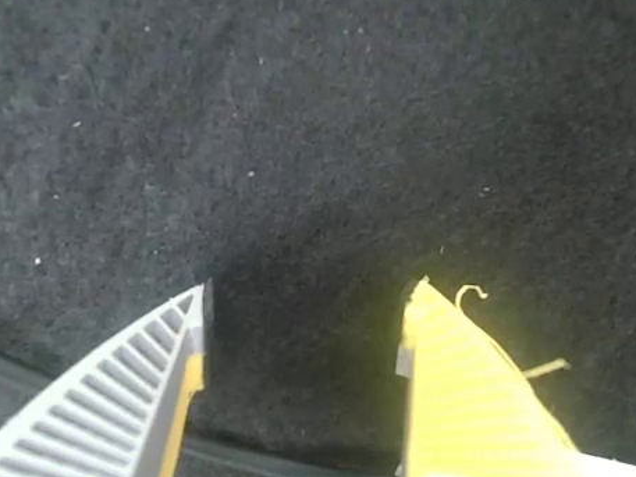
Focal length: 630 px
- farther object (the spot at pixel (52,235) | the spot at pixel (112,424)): spot at pixel (52,235)
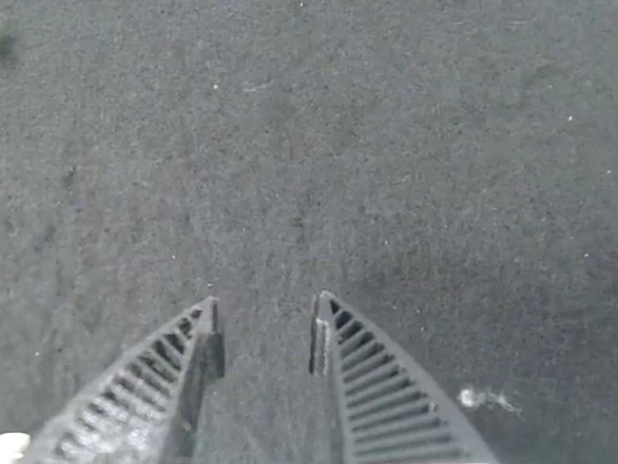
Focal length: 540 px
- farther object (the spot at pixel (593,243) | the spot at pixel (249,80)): spot at pixel (249,80)
